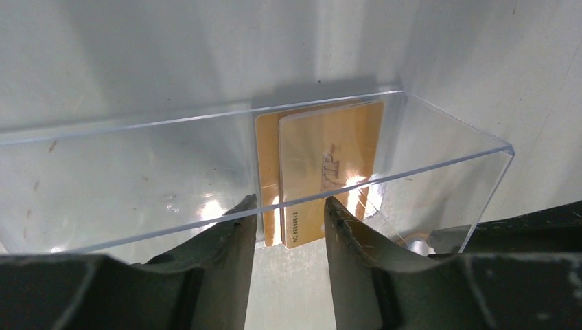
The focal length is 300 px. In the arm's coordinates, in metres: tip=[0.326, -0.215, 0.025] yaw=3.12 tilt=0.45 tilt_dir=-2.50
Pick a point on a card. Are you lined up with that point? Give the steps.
Card: pixel (328, 137)
Where the gripper would land: (284, 192)
Offset right in the picture ≈ 0.024 m
Offset up in the picture ≈ 0.029 m
Picture right, in the arm's axes = (cos(yaw), sin(yaw)) = (cos(3.12), sin(3.12)) = (-1.000, 0.022)
Picture up, in the arm's axes = (-sin(yaw), cos(yaw)) = (-0.022, -1.000)
Move = offset right · picture right + offset up · picture up = 0.024 · (-1.000, 0.022) + 0.029 · (-0.022, -1.000) = (-0.025, -0.028) m
New position = tip + move = (0.326, -0.215) + (-0.025, -0.028) = (0.301, -0.243) m
Distance to move = √((-0.025)² + (-0.028)²) = 0.038 m
Lined up (within 0.02 m)? 0.038 ≥ 0.02, so no
